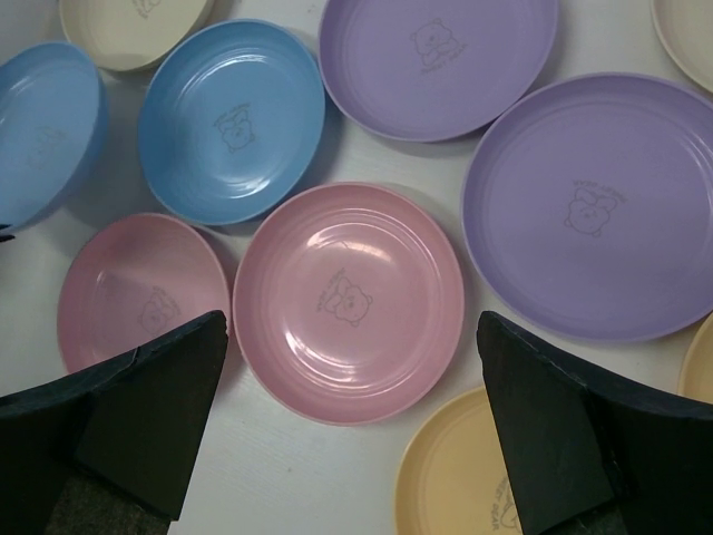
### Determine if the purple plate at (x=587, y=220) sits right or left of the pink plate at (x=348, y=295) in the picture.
Right

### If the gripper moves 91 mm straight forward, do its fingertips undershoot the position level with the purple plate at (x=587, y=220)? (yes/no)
Yes

